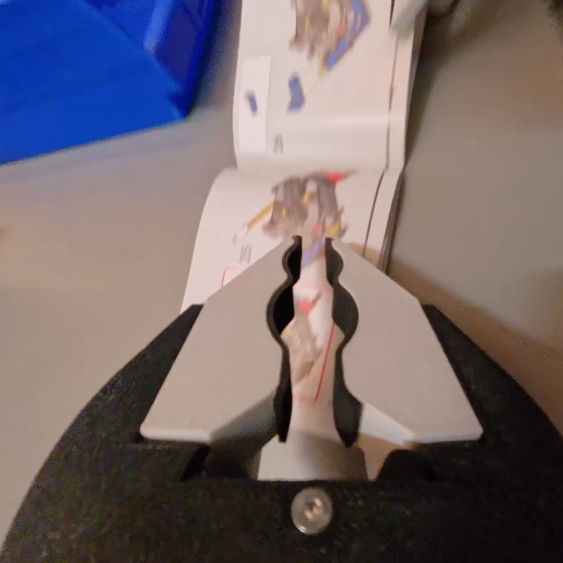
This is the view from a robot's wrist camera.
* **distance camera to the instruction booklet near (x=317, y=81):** 0.186 m
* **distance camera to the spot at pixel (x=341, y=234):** 0.169 m
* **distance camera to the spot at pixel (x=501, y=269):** 0.141 m
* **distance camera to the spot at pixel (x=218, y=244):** 0.203 m
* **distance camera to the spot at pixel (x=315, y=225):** 0.177 m
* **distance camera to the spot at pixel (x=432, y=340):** 0.081 m
